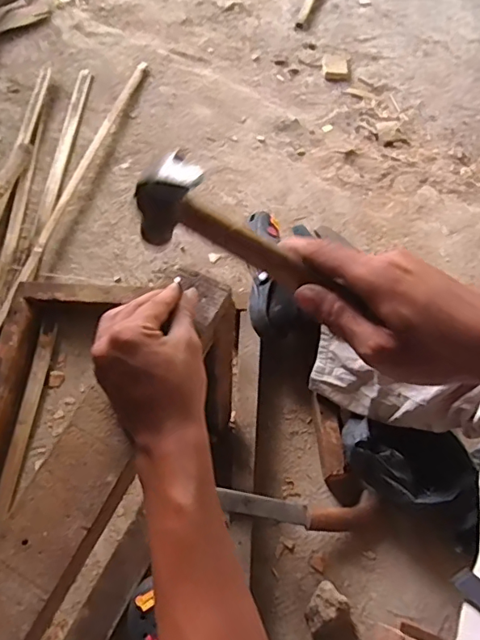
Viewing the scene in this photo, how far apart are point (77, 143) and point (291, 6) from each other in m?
0.70

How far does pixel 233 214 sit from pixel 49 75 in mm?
592

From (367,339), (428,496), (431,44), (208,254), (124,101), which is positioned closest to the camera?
(367,339)

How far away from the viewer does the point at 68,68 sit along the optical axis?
123.1 centimetres

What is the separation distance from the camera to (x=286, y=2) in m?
1.38

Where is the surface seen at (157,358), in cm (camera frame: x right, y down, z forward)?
(-5.6, 2.7, 33.8)

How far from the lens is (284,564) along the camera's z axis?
74.0cm

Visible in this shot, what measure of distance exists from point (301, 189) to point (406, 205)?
0.705ft

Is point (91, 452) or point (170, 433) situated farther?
point (91, 452)

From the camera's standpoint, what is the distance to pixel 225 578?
0.977 ft

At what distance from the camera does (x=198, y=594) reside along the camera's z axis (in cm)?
28.6

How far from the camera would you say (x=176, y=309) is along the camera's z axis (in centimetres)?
38.7

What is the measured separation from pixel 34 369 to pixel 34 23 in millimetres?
944

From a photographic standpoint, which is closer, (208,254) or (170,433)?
(170,433)

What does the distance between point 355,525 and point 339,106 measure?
941 mm

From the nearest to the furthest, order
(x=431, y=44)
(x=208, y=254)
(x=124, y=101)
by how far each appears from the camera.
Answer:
(x=208, y=254), (x=124, y=101), (x=431, y=44)

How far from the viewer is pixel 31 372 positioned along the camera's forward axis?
34.25 inches

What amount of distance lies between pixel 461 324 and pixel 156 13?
139.5 cm

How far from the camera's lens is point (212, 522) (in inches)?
12.30

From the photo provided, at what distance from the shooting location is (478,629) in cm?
44.4

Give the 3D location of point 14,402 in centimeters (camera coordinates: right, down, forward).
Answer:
(-38.5, 14.2, 83.4)

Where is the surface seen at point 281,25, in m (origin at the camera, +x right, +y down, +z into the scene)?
(0.107, -0.759, 1.336)

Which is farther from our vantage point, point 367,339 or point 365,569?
point 365,569
